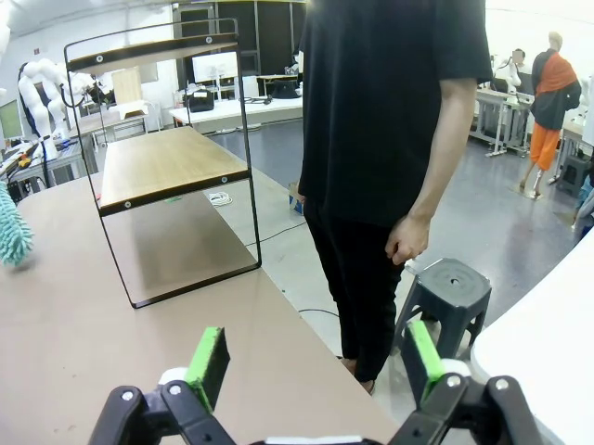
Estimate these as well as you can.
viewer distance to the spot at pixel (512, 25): 362 cm
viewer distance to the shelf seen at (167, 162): 49 cm
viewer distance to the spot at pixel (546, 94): 203 cm
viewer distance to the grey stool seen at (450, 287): 108 cm
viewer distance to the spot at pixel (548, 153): 220 cm
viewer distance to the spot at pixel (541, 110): 212 cm
